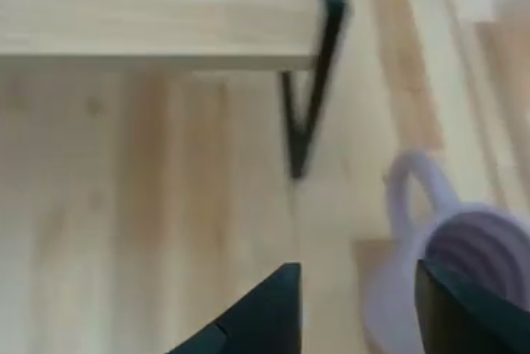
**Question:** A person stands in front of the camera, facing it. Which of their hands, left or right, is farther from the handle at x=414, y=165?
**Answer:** Right.

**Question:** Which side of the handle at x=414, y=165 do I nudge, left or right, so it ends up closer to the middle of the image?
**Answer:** Right.

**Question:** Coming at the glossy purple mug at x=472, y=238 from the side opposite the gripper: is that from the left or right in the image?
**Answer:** Right.

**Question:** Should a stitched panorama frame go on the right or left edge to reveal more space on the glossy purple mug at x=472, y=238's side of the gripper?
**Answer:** Right.

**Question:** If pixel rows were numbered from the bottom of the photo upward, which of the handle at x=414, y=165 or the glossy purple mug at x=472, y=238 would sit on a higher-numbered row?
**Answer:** The handle.

